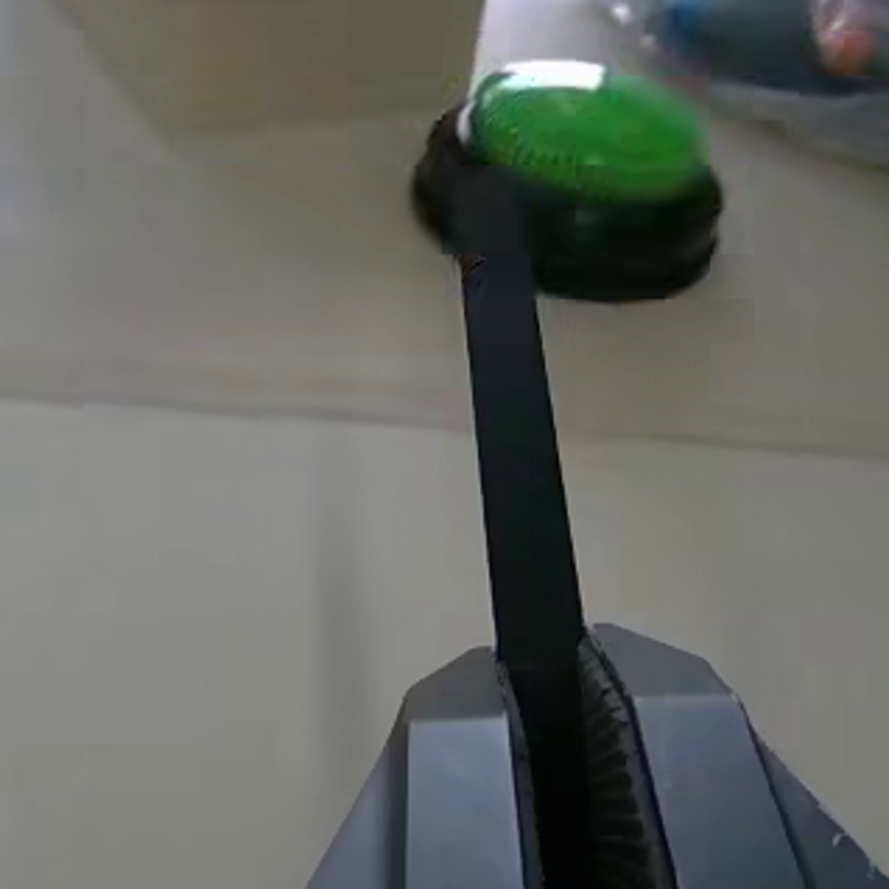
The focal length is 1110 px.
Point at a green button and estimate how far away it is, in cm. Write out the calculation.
Pixel: (582, 138)
Edge pixels: (432, 132), (716, 226)
Size in the image = √((716 - 432)² + (226 - 132)²) = 299 px
Actual size ≈ 7.8 cm
Distance from the camera = focal length · actual size / size in the image = 1110 · 7.8 / 299 = 29.0 cm
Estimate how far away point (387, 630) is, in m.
0.19
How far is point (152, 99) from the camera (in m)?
0.29
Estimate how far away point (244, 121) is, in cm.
28.4
